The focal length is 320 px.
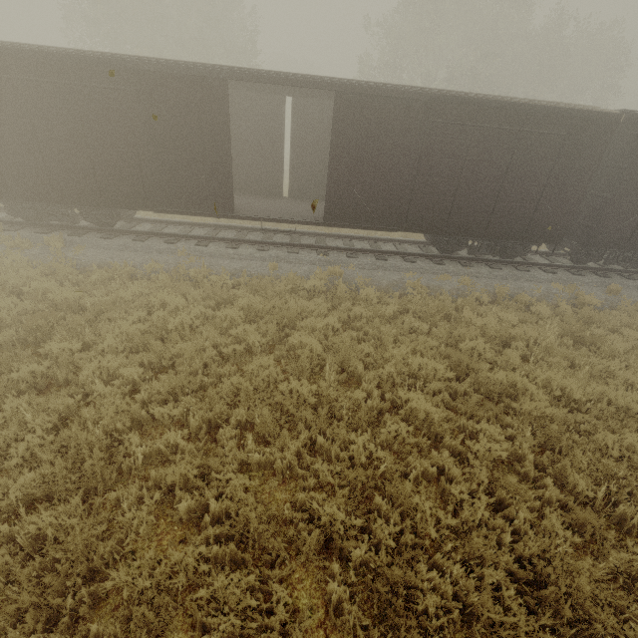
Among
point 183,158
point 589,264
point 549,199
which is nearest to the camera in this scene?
point 183,158

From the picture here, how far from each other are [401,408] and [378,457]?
160 cm

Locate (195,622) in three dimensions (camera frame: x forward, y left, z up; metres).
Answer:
(3.16, 1.22, -3.01)

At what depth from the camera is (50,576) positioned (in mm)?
3100

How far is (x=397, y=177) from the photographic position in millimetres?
9414

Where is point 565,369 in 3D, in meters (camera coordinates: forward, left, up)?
(7.48, -5.78, -1.18)

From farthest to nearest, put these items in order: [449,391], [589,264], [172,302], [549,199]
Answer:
[589,264] → [549,199] → [172,302] → [449,391]

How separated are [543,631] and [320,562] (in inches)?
98.7

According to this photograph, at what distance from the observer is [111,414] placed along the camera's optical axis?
190 inches

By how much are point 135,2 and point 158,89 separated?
22.6 meters

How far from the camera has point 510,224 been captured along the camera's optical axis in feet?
33.6

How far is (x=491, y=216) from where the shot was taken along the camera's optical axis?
1005cm

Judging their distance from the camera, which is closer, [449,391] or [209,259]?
[449,391]

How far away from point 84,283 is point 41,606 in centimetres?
789

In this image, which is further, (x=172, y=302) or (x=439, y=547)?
(x=172, y=302)

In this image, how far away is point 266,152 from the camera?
39.4 ft

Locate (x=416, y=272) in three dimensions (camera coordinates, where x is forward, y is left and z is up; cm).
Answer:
(1057, -322, 154)

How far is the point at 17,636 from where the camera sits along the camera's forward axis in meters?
2.86

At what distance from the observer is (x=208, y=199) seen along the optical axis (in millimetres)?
9625

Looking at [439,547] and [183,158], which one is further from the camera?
[183,158]

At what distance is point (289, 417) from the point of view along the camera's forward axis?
5.38m
